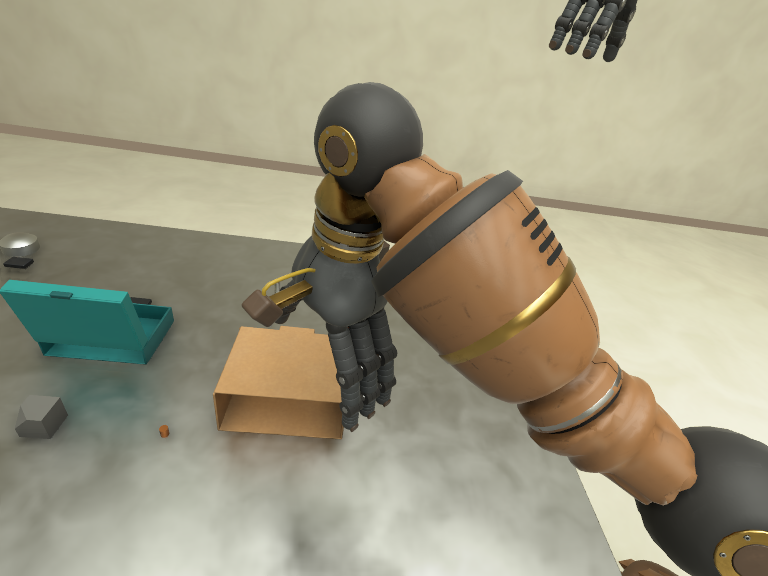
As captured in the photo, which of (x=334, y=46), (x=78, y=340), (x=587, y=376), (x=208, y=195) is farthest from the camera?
(x=334, y=46)

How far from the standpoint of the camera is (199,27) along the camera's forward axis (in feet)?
9.78

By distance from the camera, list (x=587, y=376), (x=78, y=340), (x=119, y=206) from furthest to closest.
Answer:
(x=119, y=206) > (x=78, y=340) > (x=587, y=376)

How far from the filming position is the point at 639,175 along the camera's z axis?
12.082 ft

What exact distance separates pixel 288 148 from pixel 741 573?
144.45 inches

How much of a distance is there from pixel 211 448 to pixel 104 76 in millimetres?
3760

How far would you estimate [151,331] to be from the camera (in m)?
0.64

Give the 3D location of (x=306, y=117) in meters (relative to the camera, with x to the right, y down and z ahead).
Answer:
(-0.635, -1.398, 3.348)

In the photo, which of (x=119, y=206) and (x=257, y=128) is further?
(x=257, y=128)

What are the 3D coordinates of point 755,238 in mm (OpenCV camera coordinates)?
(3395, -452, 3731)

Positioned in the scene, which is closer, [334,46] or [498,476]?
[498,476]

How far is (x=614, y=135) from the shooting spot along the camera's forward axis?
3.48 meters

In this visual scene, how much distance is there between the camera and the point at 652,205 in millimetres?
3852

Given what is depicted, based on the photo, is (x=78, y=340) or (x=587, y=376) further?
(x=78, y=340)

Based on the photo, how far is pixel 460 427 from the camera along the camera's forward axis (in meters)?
0.58

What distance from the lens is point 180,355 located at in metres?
0.62

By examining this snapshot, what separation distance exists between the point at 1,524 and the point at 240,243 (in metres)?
0.60

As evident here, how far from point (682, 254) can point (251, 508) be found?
370.9 centimetres

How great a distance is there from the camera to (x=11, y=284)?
49.9cm

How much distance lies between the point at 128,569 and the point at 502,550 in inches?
15.04

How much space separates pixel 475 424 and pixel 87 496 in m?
0.48

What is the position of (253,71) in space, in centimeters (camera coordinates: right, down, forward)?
(-100.7, -167.0, 315.0)

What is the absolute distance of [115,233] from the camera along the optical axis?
2.828 feet
